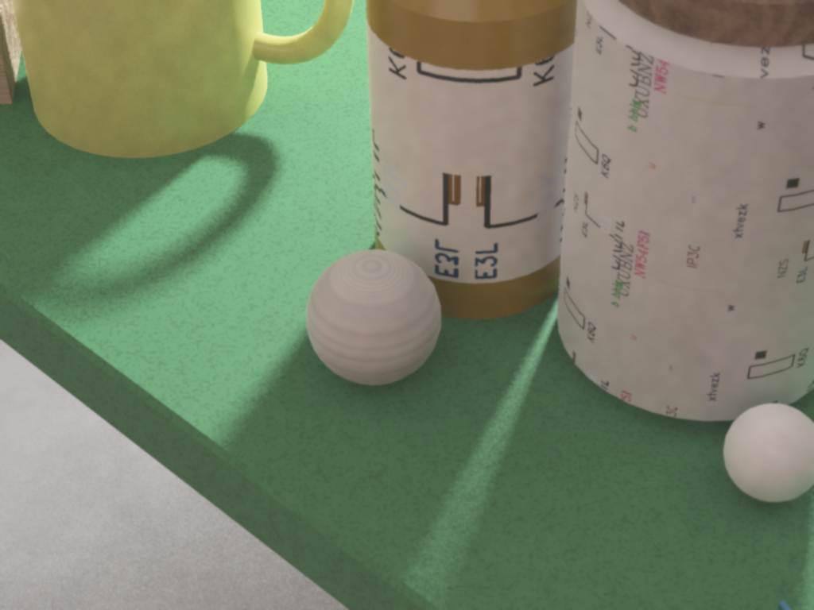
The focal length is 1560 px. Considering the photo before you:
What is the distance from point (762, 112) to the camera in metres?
0.37

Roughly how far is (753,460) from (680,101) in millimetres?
101

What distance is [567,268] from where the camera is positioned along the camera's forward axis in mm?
451

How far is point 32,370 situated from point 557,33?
56.34 inches

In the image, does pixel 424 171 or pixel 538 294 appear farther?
pixel 538 294

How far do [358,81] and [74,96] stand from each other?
0.11 meters

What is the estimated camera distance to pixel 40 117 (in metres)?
0.57

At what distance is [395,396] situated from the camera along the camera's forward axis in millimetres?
463

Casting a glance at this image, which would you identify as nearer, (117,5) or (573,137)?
(573,137)

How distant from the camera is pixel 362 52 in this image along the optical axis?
603mm

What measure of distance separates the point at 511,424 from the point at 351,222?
4.19 inches

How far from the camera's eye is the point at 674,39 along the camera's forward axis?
1.225 ft

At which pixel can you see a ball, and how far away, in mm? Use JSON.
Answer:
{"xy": [374, 317], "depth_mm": 440}

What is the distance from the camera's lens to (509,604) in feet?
1.33

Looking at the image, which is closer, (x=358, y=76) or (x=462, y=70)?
(x=462, y=70)

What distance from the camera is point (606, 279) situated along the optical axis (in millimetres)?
430

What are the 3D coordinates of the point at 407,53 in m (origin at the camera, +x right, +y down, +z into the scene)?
(0.000, -0.069, 0.431)

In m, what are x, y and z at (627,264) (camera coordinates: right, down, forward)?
(0.059, -0.011, 0.420)
